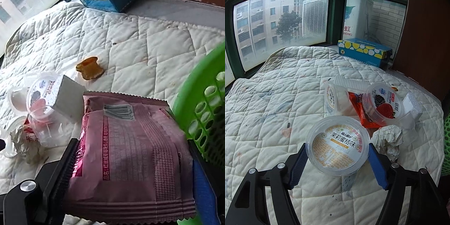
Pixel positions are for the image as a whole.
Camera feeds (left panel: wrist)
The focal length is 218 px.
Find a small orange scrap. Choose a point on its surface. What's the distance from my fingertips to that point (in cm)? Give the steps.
Where the fingertips would meet: pixel (134, 148), depth ~ 12.9 cm
Small orange scrap: pixel (89, 68), depth ~ 39.1 cm
Forward = object depth - fingertip depth = 39.1 - 12.9 = 26.2 cm
Right of the fingertips ~ -7.9 cm
Down from the fingertips ~ -7.3 cm
Straight-line distance = sqrt(forward**2 + right**2 + down**2) = sqrt(26.2**2 + (-7.9)**2 + (-7.3)**2) = 28.3 cm
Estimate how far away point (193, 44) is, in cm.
32.5
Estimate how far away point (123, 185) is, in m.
0.087
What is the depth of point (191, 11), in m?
0.383
